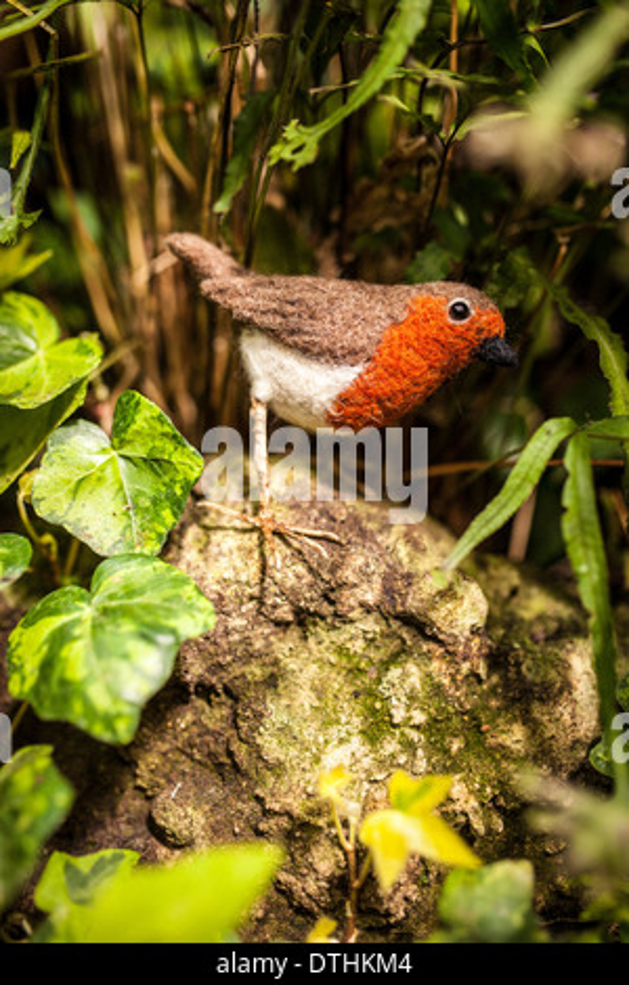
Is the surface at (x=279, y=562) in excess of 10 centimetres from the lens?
Yes
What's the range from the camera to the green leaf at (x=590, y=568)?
Roughly 20.7 centimetres.
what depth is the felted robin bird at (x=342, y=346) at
About 24.0 centimetres.
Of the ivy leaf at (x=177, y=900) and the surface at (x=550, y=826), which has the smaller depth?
The ivy leaf at (x=177, y=900) is nearer the lens.
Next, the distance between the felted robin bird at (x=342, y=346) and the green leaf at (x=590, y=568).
Around 9.4 centimetres.
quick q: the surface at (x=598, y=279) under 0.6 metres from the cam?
Yes
